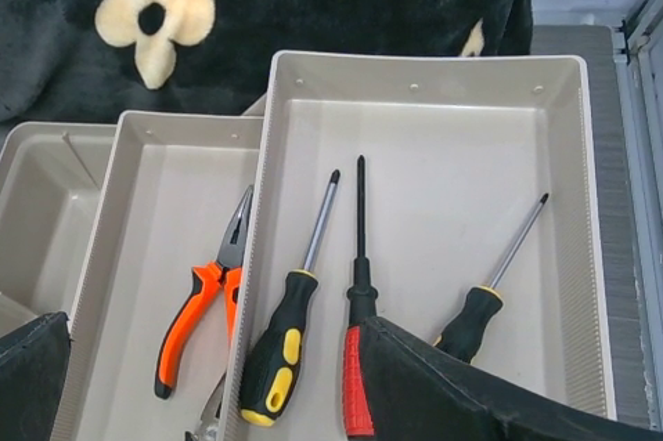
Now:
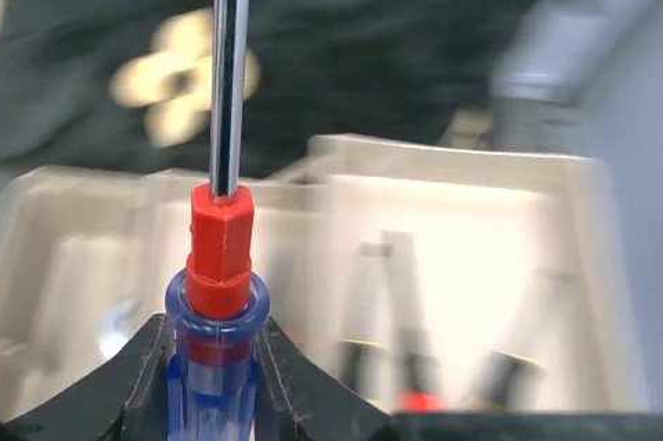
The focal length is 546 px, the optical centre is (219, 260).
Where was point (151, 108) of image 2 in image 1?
[128, 47]
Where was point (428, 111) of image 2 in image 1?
[430, 29]
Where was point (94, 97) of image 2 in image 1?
[72, 40]
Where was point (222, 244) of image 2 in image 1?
moved
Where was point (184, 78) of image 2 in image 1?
[155, 10]
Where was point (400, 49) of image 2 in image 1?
out of view
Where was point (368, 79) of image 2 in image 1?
out of view
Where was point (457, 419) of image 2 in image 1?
on the gripper
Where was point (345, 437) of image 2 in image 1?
on the gripper
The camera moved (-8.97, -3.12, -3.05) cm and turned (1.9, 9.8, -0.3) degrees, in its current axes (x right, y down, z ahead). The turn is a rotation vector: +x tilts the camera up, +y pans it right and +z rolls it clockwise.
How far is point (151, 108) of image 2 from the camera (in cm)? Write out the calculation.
Same point in image 1: (128, 47)
Lens distortion: small
Corrected for the turn = (128, 47) rotated by (-1.9, -9.8, 0.3) degrees = (31, 58)
Disparity in x = 31 - 151 = -120 px
Pixels from centre = 31 - 219 = -188 px
Depth = (focal length × move right - pixels from centre × move ahead) / disparity = (546 × (-8.97) - (-188) × (-3.05)) / (-120) = (-4897.62 - 573.4) / (-120) = -5471.02 / (-120) = 45.6 cm
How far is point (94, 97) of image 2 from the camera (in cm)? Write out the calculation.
Same point in image 1: (72, 40)
Lens distortion: small
Corrected for the turn = (72, 40) rotated by (-1.9, -9.8, 0.3) degrees = (-30, 47)
Disparity in x = -30 - 94 = -124 px
Pixels from centre = -30 - 219 = -249 px
Depth = (focal length × move right - pixels from centre × move ahead) / disparity = (546 × (-8.97) - (-249) × (-3.05)) / (-124) = (-4897.62 - 759.45) / (-124) = -5657.07 / (-124) = 45.6 cm
